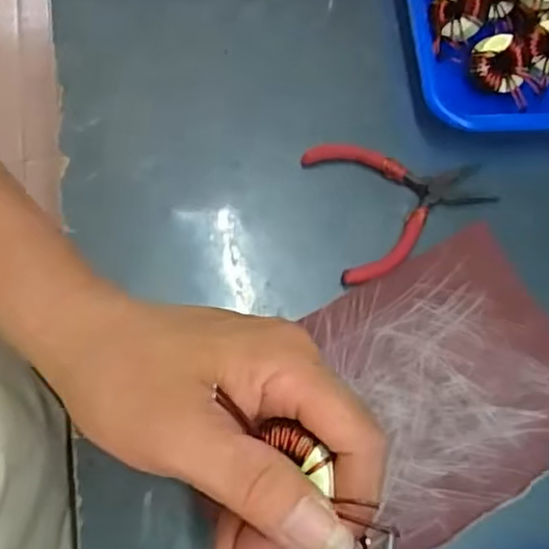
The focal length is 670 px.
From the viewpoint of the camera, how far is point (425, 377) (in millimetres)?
390

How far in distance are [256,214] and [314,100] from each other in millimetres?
90

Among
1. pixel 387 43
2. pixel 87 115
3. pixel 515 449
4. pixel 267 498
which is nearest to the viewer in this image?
pixel 267 498

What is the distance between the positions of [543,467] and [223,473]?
0.747 feet

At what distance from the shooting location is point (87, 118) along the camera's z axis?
42.6cm

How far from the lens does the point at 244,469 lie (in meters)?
0.225

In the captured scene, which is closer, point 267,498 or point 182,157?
point 267,498

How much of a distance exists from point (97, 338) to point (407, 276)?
8.51 inches

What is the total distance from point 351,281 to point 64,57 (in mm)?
243

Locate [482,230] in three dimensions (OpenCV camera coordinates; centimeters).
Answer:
(13.5, -2.9, 42.9)

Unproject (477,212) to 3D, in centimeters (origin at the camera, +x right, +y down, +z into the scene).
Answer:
(13.2, -4.0, 43.2)

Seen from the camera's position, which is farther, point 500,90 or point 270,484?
point 500,90

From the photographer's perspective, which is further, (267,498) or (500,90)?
(500,90)

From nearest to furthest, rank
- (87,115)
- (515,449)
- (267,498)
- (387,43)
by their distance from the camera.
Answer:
(267,498)
(515,449)
(87,115)
(387,43)

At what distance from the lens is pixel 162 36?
1.524 ft

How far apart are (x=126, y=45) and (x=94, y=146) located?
8.3 cm

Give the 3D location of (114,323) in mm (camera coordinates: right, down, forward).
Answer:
(-59, 18, 253)

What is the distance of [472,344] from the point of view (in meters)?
0.400

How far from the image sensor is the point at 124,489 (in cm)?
35.5

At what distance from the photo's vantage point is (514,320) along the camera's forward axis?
0.409 metres

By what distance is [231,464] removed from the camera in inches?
8.87

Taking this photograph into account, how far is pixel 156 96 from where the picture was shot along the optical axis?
1.450 feet

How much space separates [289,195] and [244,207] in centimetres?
3.0
